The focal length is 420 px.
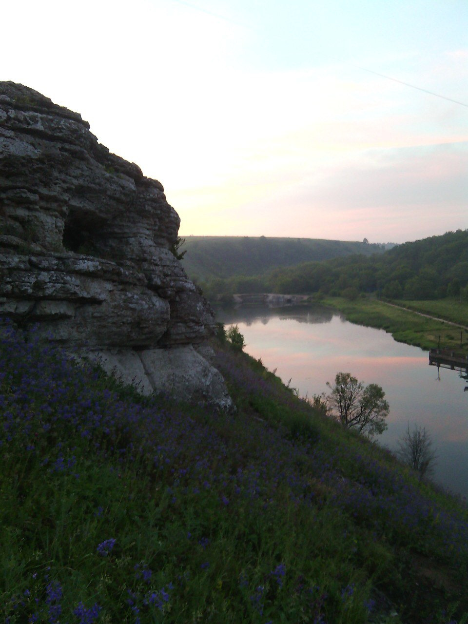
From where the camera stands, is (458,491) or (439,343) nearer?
(458,491)

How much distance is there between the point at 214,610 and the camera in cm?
239

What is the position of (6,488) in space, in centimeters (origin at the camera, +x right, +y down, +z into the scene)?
(-138, 107, 257)

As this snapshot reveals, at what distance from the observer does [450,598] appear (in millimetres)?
3684

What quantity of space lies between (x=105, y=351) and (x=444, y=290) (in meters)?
79.6

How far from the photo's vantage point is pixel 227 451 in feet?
15.6

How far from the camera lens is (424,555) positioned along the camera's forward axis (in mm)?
4445

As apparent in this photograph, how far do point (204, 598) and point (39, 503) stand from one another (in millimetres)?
1149

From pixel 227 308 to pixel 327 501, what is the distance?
5639cm

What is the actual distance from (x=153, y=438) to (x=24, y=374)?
4.25 ft

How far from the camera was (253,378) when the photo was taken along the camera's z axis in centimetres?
1027

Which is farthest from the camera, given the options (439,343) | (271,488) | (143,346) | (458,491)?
(439,343)

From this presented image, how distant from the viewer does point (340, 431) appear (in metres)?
10.6

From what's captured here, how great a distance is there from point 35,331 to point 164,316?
2030 mm

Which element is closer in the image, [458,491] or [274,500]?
[274,500]

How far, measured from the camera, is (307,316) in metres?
57.5

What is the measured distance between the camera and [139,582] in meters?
2.43

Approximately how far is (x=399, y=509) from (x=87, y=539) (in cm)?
385

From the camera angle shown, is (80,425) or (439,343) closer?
(80,425)

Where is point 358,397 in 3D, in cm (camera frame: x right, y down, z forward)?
(614, 422, 2086)

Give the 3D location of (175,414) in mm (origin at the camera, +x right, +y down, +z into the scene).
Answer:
(-719, 1260, 5219)

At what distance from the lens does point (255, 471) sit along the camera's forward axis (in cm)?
450

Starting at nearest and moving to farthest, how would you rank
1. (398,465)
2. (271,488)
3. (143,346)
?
(271,488) → (143,346) → (398,465)
